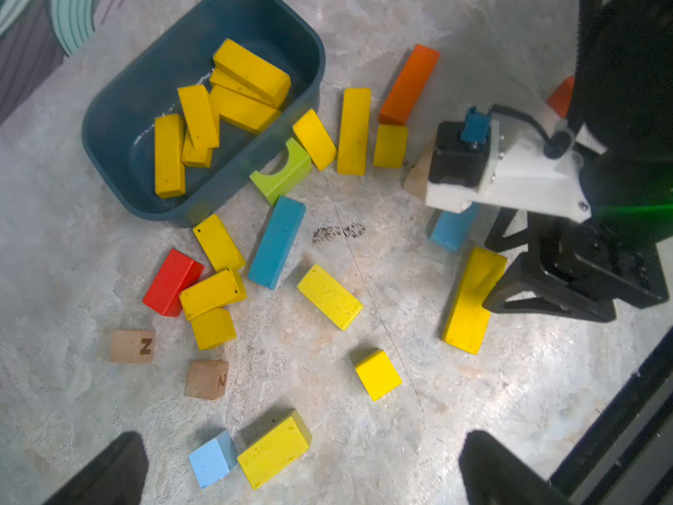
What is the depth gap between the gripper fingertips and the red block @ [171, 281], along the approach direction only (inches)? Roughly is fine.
8 inches ahead.

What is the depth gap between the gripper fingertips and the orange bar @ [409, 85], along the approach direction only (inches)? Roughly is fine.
13 inches ahead.

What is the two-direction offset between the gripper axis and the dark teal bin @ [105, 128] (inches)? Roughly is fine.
To line the gripper up with the dark teal bin @ [105, 128] in its own frame, it should move 8 inches left and 2 inches up.

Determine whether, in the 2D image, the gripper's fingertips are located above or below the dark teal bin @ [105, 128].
In the 2D image, the gripper's fingertips are below the dark teal bin @ [105, 128].

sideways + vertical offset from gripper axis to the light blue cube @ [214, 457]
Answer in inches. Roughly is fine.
Move the gripper 3 inches left and 7 inches down.

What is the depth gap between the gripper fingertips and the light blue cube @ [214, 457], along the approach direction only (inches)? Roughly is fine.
5 inches ahead.

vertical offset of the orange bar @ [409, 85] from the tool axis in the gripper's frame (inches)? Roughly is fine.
For the arm to point straight at the orange bar @ [409, 85], its up/down shift in the gripper frame is 3 inches up.

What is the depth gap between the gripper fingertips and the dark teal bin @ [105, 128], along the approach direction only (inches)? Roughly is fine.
12 inches ahead.

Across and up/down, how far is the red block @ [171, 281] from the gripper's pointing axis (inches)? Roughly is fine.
The in-plane displacement from the gripper axis to the red block @ [171, 281] amounts to 5 inches left and 3 inches down.

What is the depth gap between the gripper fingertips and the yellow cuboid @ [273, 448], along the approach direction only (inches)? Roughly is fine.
5 inches ahead.

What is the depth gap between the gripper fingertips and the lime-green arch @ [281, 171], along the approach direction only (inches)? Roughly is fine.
10 inches ahead.

